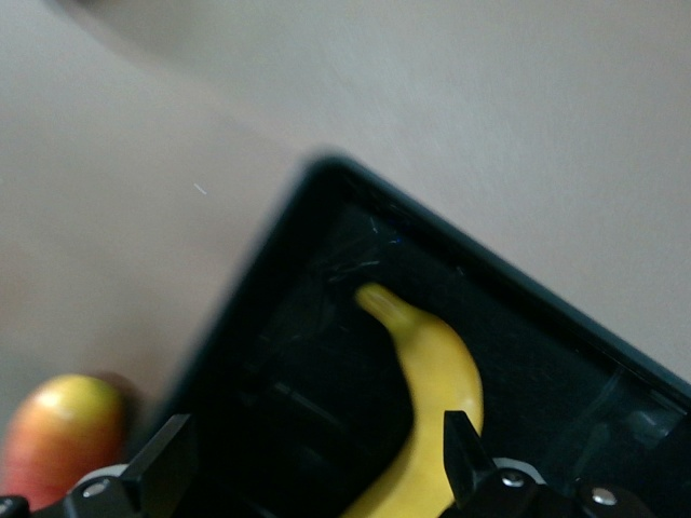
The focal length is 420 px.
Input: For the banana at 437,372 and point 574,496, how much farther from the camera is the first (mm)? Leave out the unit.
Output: 117
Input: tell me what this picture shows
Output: a gripper's black fingers are over a black tray with a yellow banana in it, and a red and yellow fruit sits outside the tray on a pale surface.
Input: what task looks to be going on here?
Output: moving fruit into or out of a tray
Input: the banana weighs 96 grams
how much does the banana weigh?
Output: the banana weighs 96 grams.
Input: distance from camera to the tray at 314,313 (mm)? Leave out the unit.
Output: 259
